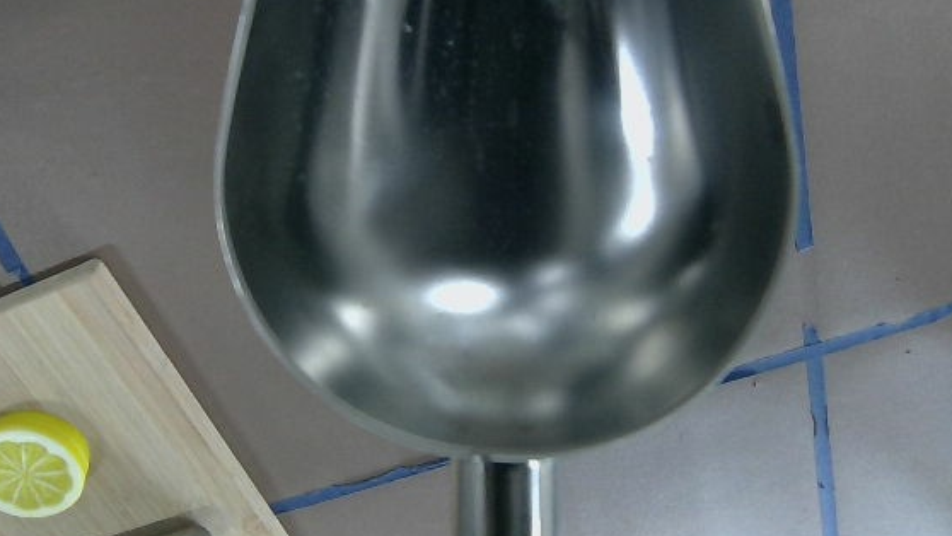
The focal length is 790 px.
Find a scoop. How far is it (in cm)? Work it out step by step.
Location: (505, 166)
Endpoints: (220, 230), (787, 230)
Size in pixels = 787 − 220 = 567 px
Real size ≈ 10.1 cm
Distance from the camera = focal length × real size ÷ size in pixels = 790 × 10.1 ÷ 567 = 14.1 cm
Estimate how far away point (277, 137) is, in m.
0.141
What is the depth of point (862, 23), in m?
0.382
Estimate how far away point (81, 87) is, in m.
0.359
